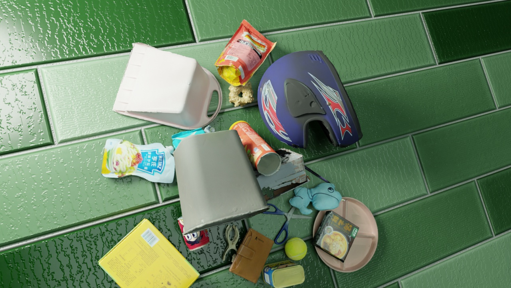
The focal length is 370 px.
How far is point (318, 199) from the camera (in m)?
1.09
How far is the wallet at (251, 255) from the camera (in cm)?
104.3
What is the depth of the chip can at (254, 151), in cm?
101.5
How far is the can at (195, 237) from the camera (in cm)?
100.3
